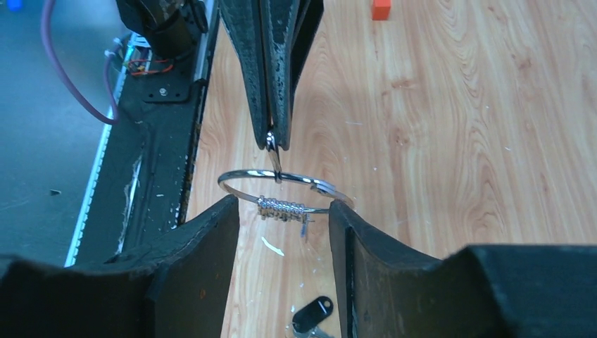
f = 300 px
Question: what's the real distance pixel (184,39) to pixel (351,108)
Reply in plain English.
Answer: approx 26.2 cm

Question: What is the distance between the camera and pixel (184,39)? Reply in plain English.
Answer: 43.7 cm, roughly.

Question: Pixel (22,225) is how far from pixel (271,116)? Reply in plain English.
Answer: I get 43.8 cm.

